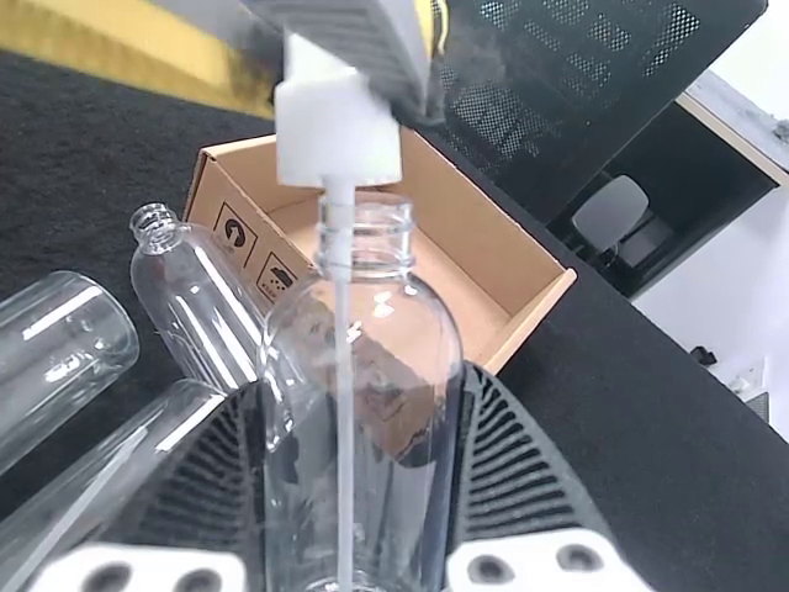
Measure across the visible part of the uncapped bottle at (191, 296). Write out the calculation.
Real span: about 4.2 cm
Endpoints: (153, 321), (237, 267)
Span in pixels = sqrt((237 - 153)^2 + (321 - 267)^2) = 100 px
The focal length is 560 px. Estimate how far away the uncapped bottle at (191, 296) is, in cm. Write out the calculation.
Depth = focal length * real span / span in pixels = 560 * 4.2 / 100 = 23.5 cm
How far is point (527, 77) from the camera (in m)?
0.592
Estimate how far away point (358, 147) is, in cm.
9.9
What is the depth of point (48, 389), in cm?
17.9
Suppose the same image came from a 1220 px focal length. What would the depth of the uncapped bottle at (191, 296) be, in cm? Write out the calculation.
Depth = focal length * real span / span in pixels = 1220 * 4.2 / 100 = 51.2 cm
